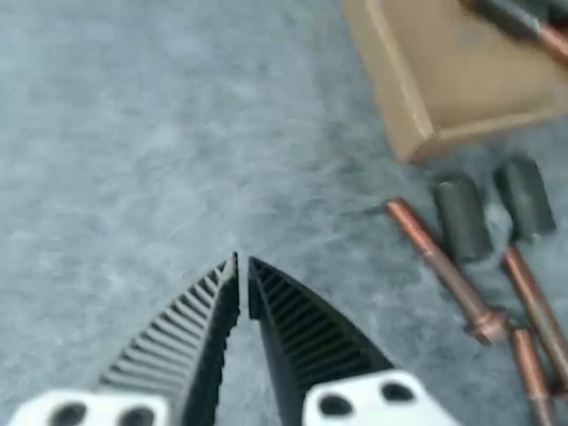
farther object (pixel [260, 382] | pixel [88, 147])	Pixel [88, 147]
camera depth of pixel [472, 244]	7.1in
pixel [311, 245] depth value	7.6in
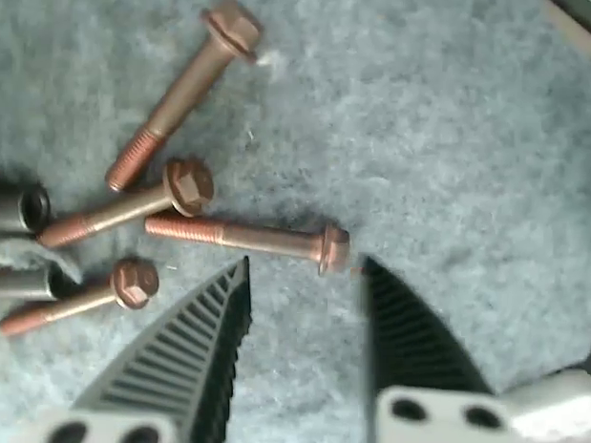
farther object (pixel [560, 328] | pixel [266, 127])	Pixel [560, 328]
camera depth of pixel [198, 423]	3.1in
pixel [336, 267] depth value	6.3in
